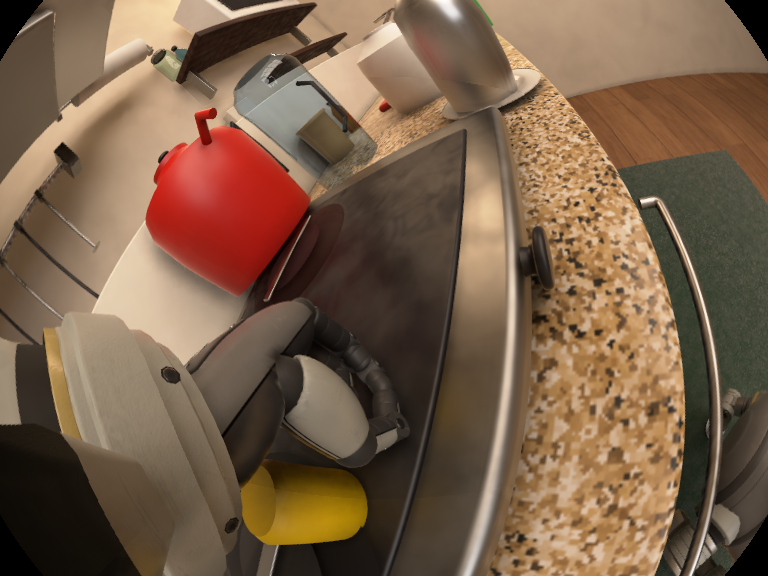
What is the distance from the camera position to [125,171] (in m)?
0.59

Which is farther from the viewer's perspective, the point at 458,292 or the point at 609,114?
the point at 609,114

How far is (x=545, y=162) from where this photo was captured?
196 mm

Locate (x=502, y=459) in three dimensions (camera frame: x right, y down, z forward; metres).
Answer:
(0.050, 0.072, 0.090)

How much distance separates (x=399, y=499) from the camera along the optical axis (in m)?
0.10

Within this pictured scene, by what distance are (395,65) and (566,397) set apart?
0.60 meters

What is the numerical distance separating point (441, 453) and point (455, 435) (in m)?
0.01

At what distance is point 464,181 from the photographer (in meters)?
0.20

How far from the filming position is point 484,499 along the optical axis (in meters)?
0.08

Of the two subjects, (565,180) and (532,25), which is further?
(532,25)

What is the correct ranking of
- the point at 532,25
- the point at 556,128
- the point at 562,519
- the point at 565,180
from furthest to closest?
the point at 532,25
the point at 556,128
the point at 565,180
the point at 562,519

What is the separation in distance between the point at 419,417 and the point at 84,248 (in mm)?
1083

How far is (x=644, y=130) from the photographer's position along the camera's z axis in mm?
915

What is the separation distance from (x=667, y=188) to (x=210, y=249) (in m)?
1.76

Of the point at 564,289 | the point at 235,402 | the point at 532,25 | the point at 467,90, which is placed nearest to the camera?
the point at 235,402

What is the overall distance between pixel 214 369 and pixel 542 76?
50.6 cm

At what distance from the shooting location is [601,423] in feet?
0.29

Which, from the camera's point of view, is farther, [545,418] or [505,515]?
[545,418]

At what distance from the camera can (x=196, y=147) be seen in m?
0.28

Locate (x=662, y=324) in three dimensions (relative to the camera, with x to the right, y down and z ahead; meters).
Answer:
(0.145, 0.019, 0.085)

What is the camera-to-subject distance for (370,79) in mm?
480

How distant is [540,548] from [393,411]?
0.355ft

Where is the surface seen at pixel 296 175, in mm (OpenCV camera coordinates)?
(-228, -294, 634)
